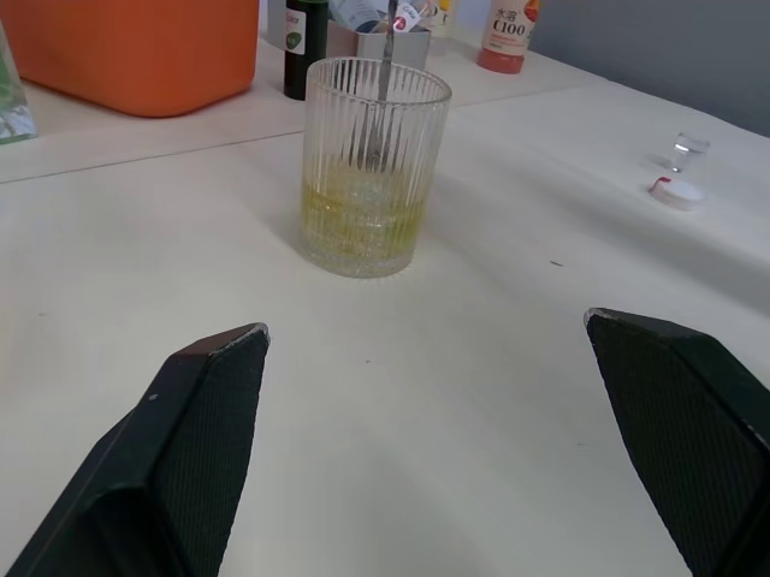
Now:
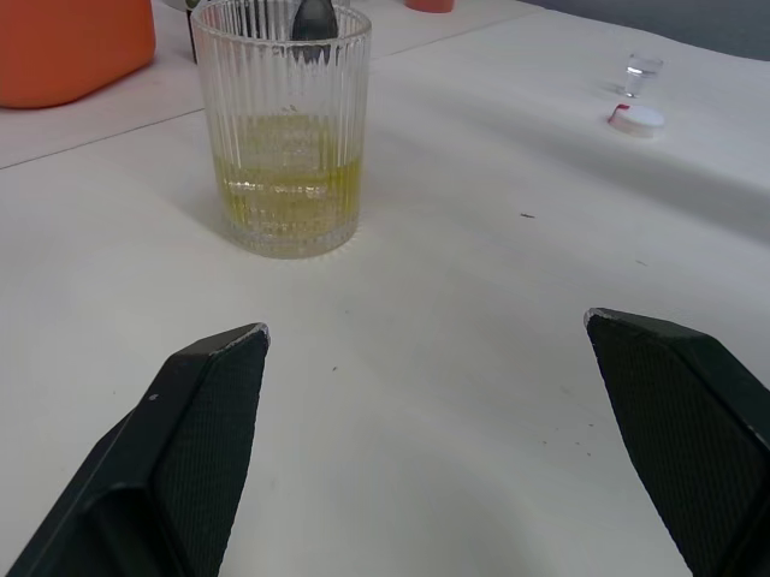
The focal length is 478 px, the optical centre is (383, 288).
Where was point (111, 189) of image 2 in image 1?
[205, 196]
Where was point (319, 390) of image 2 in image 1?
[364, 388]
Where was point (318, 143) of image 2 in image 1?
[391, 184]
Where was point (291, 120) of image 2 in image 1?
[373, 164]
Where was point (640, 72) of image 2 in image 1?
[687, 150]
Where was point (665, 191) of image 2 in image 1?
[695, 265]
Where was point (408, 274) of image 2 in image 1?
[449, 305]
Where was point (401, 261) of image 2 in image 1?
[444, 293]
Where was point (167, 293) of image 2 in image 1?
[245, 290]
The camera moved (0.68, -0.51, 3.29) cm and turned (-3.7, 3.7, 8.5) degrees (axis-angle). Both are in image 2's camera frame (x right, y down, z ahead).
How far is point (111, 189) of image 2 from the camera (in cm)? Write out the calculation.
Same point in image 1: (205, 196)
Lens distortion: small
With the camera's turn undone = (205, 196) rotated by (3.7, -3.7, -8.5) degrees = (152, 192)
Parallax in x = 152 - 111 = 41 px
Pixels from centre = 152 - 383 = -231 px
Depth = (focal length * move right - pixels from centre * move ahead) / parallax = (478 * 0.68 - (-231) * 3.29) / 41 = (325.04 - (-759.99)) / 41 = 1085.03 / 41 = 26.5 cm
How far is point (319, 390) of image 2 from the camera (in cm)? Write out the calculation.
Same point in image 1: (364, 388)
Lens distortion: small
With the camera's turn undone = (364, 388) rotated by (3.7, -3.7, -8.5) degrees = (346, 361)
Parallax in y = 361 - 390 = -29 px
Pixels from centre = 361 - 288 = 73 px
Depth = (focal length * move down - pixels from centre * move ahead) / parallax = (478 * (-0.51) - 73 * 3.29) / (-29) = (-243.78 - 240.17) / (-29) = -483.95 / (-29) = 16.7 cm
